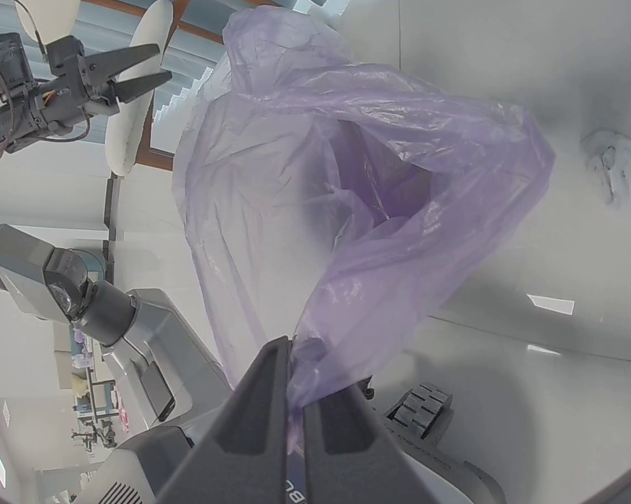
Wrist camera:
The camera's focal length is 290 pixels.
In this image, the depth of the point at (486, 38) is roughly 14.7 inches.
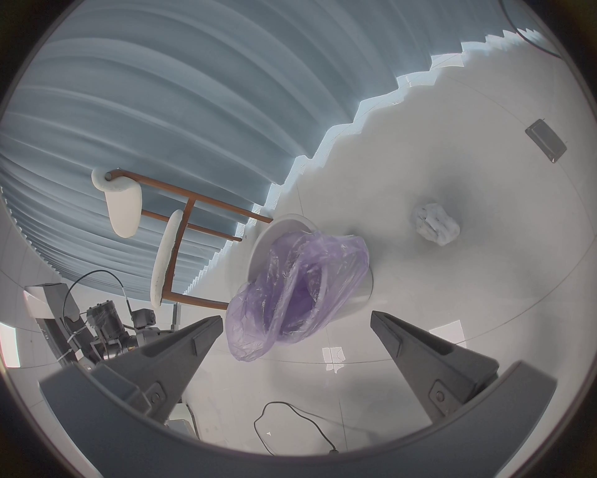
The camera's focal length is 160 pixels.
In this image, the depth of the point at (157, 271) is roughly 14.9 inches.
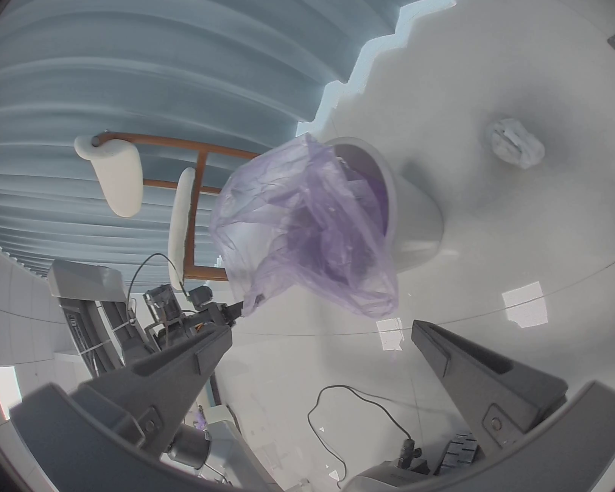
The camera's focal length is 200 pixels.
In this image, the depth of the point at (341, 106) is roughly 22.9 inches.
